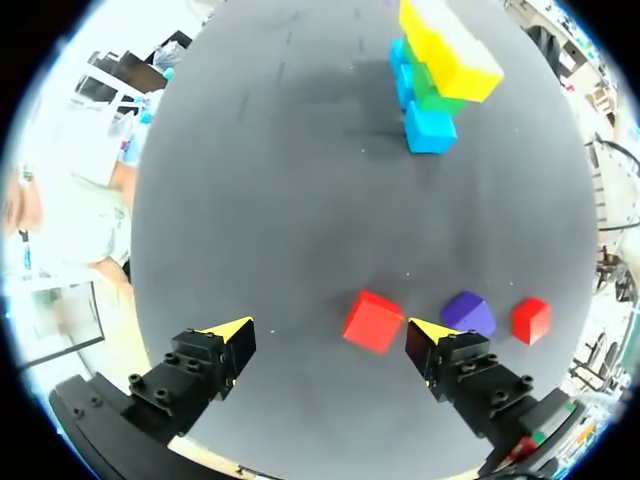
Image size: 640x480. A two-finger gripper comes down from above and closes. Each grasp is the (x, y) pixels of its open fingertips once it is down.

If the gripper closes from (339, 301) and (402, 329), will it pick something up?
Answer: Yes

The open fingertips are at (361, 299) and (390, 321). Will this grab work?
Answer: No

